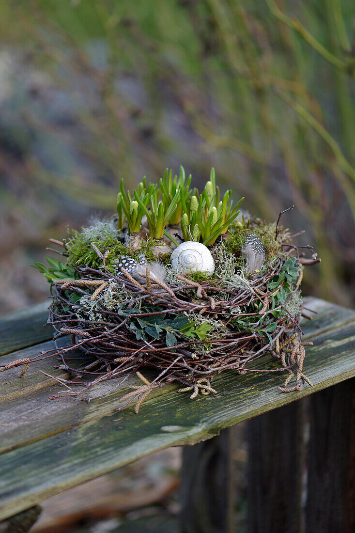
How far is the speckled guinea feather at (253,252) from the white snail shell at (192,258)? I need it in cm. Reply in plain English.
About 6.6cm, straight-line.

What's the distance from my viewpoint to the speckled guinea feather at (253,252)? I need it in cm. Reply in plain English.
66.9cm or so.

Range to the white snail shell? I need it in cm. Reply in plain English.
About 64.6cm from the camera.

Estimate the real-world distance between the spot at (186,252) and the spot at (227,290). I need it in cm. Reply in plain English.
5.6cm or so.

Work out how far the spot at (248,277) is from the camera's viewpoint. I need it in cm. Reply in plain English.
Estimated at 66.8cm.

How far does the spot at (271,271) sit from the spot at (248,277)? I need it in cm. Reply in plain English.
It comes to 2.6cm.

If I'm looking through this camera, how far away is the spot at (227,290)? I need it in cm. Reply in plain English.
The spot at (227,290) sits about 64.0cm away.

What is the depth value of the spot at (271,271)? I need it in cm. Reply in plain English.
The depth is 67.4cm.

